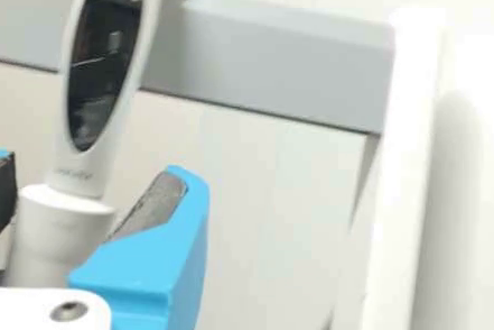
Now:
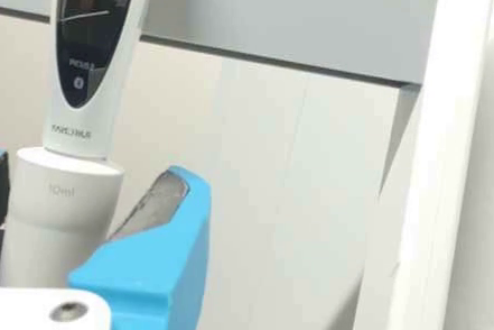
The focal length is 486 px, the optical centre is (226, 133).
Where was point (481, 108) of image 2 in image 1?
[436, 154]
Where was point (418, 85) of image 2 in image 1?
[379, 134]
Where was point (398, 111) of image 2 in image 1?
[363, 157]
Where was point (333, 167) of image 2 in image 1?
[307, 207]
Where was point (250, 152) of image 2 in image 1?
[229, 193]
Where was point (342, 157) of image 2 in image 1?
[315, 198]
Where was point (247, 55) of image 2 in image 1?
[231, 105]
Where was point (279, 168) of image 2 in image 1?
[257, 209]
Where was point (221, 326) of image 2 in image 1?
out of view
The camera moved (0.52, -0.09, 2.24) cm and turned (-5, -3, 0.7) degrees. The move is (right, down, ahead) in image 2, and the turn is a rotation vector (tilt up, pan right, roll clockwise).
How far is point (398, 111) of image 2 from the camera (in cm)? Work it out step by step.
In image 1: (363, 157)
Lens distortion: small
Corrected for the turn = (363, 157) rotated by (5, 3, -0.7) degrees = (391, 113)
Parallax in x = 391 - 398 = -7 px, too small to triangulate
Depth ≈ 20.5 cm
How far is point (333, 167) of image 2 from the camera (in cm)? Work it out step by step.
In image 1: (307, 207)
Lens distortion: small
Corrected for the turn = (307, 207) rotated by (5, 3, -0.7) degrees = (333, 163)
Parallax in y = 163 - 167 = -4 px, too small to triangulate
Depth ≈ 30.4 cm
